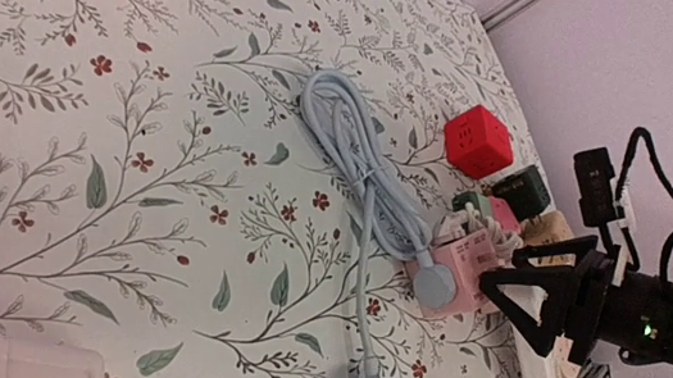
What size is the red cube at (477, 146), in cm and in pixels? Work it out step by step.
Physical size ≈ 7.8 cm
Opposite edges: (462, 114), (491, 173)
Size in pixels = √((491 − 462)² + (173 − 114)²) = 66 px
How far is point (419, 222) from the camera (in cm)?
37.9
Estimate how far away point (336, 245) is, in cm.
34.7
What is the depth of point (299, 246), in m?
0.324
